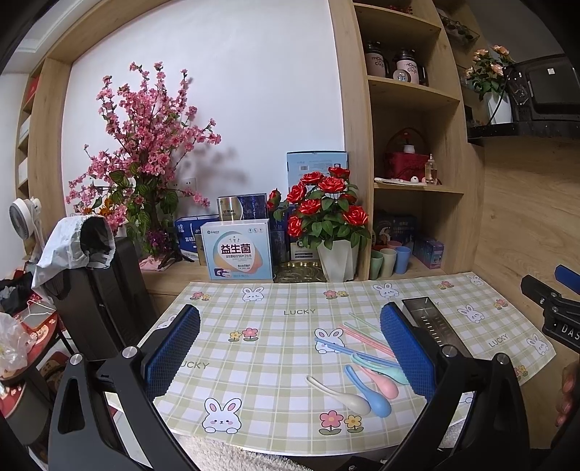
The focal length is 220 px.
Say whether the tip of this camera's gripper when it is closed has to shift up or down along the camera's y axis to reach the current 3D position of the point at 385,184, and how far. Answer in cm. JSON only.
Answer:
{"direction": "up", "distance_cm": 21.6}

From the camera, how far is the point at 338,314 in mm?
609

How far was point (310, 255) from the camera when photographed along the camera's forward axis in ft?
3.468

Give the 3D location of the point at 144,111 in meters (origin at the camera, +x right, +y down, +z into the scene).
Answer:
(-0.666, -0.599, 0.738)

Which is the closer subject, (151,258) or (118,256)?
(118,256)

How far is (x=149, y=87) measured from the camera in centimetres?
90.6

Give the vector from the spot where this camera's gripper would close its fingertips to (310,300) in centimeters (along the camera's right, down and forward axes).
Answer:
(6.9, 15.7, 56.2)

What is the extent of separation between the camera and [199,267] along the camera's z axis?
104.3 cm

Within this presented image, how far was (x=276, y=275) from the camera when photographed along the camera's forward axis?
926 millimetres

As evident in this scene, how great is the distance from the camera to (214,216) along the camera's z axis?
107.5cm

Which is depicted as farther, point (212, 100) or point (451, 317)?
point (212, 100)

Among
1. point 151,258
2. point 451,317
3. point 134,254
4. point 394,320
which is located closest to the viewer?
point 394,320

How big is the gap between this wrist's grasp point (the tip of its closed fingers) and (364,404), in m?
0.359

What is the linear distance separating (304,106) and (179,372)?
113.2cm

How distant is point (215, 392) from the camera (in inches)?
14.20

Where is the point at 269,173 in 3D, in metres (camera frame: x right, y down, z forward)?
(-0.090, -0.329, 1.049)

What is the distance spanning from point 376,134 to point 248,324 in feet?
3.145

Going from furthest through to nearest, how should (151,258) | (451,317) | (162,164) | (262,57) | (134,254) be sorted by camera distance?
1. (151,258)
2. (262,57)
3. (134,254)
4. (162,164)
5. (451,317)

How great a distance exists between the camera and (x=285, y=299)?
0.704 m

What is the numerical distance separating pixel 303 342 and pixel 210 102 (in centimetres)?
115.1

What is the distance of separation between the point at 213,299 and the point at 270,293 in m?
0.199

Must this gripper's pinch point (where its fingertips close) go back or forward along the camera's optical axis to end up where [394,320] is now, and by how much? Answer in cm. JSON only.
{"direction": "back", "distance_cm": 3.7}

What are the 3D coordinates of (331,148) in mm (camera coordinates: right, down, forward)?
(204, -442, 991)

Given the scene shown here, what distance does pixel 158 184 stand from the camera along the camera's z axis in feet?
3.094

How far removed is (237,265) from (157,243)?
52.3 centimetres

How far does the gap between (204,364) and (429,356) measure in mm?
510
